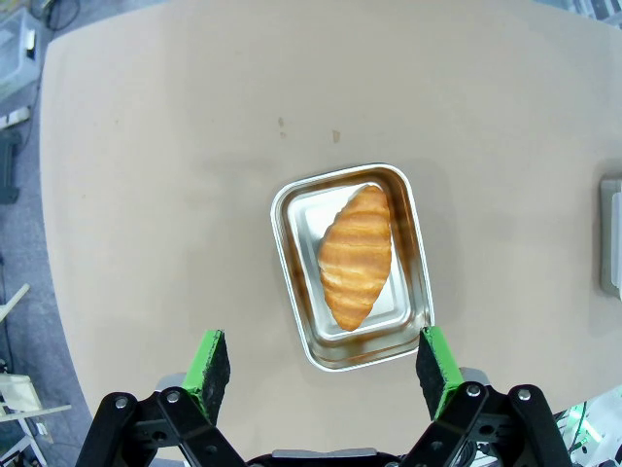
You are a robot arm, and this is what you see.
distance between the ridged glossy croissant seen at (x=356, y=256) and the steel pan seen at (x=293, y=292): 7.3cm.
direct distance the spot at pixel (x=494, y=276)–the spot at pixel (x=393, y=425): 22.0cm.
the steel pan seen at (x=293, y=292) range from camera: 34.2cm.
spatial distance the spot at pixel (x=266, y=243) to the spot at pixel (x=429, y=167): 18.7cm.
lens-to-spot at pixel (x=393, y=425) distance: 39.2cm.
